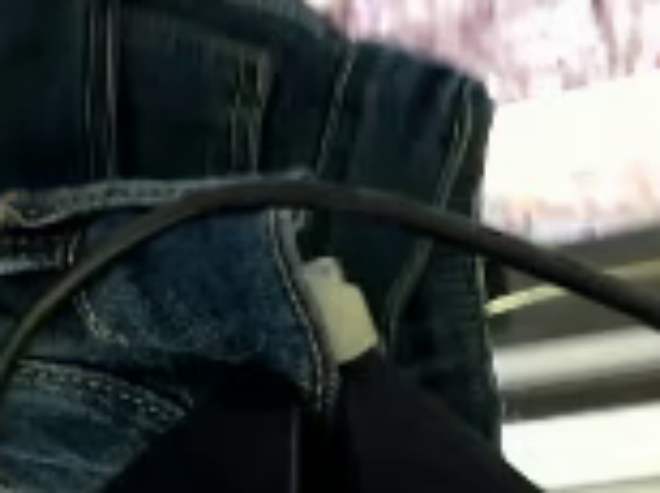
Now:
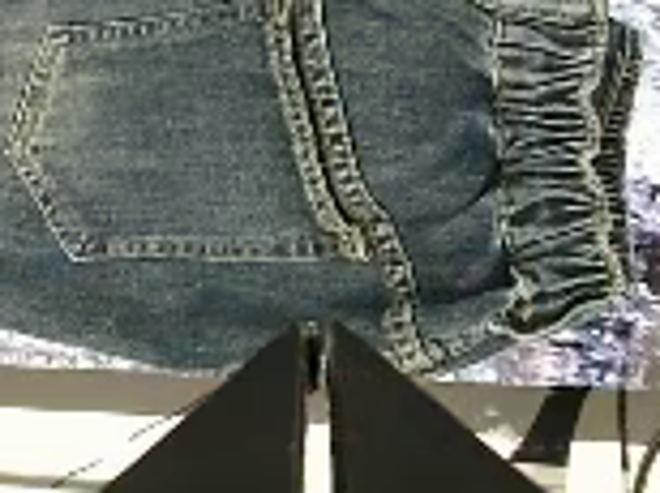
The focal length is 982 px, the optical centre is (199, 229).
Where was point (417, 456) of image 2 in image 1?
on the gripper
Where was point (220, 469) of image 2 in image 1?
on the gripper
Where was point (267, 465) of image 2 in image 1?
on the gripper
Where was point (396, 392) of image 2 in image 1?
on the gripper
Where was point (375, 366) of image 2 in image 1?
on the gripper
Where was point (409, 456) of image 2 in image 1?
on the gripper
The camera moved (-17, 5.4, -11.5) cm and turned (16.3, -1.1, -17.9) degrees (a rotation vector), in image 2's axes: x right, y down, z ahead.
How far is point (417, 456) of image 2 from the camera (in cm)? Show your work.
Match in image 1: it moves with the camera, so can't triangulate
Depth ≈ 11.3 cm
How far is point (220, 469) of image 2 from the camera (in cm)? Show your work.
Match in image 1: it moves with the camera, so can't triangulate
Depth ≈ 11.0 cm
